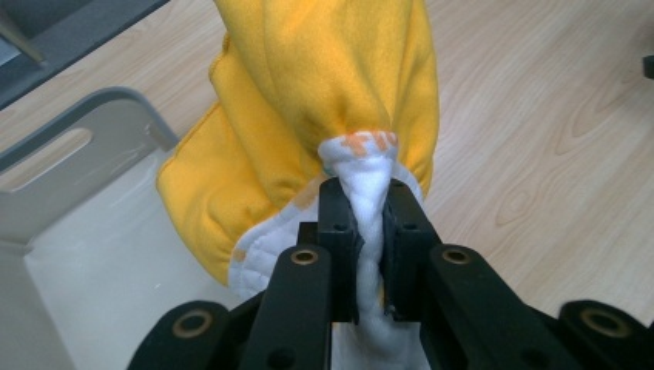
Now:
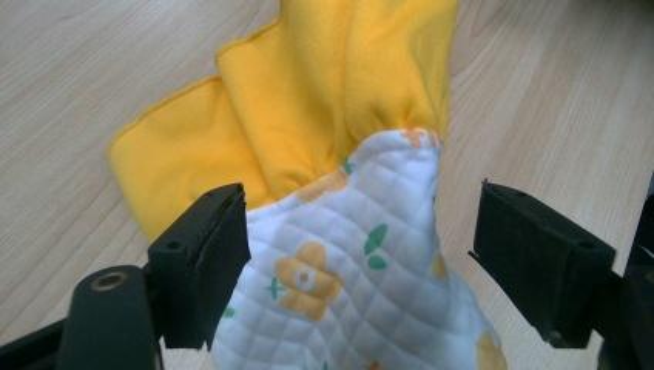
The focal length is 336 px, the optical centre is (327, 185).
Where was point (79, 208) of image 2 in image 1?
hidden
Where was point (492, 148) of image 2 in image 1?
[596, 188]
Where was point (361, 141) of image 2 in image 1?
moved
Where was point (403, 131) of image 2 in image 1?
moved
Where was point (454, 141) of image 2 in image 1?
[569, 178]
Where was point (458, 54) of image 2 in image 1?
[582, 123]
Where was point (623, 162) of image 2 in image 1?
out of view
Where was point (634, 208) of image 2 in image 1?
out of view
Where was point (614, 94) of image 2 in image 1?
out of view
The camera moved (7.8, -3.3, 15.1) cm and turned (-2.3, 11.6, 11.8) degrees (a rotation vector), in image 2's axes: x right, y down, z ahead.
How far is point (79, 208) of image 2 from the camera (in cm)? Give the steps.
Match in image 1: hidden, so can't triangulate
Depth ~ 17.2 cm
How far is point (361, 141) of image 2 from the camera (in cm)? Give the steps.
Match in image 1: it moved, so can't triangulate
Depth ~ 11.6 cm
